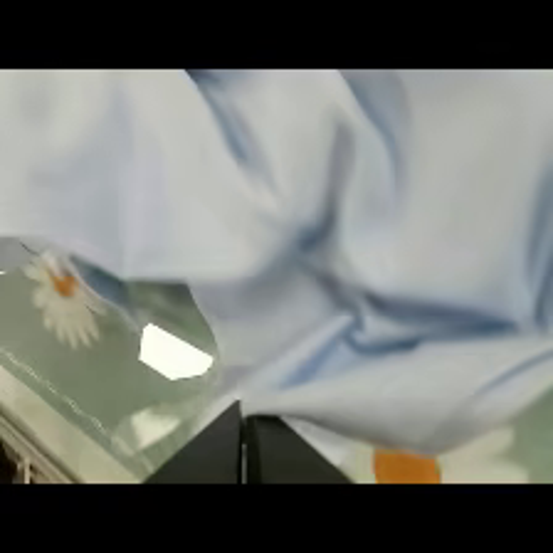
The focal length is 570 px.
- Between pixel column 206, row 430 and pixel column 188, row 403, what's closest to the camera?
- pixel column 206, row 430
- What's the depth of pixel column 137, row 411 in this frame? Roughly is fine.
- 47 cm
- is pixel column 16, row 388 closer than 33 cm to the camera
- no
- In this image, which is closer: pixel column 80, row 433 or pixel column 220, row 453?
- pixel column 220, row 453
- Please estimate how far pixel column 122, row 465 lies from pixel column 80, row 433. Roughly is fine.
- 6 cm
- Kindly provide the distance between pixel column 188, row 403 and pixel column 206, row 430. Roughly is fine.
- 26 cm
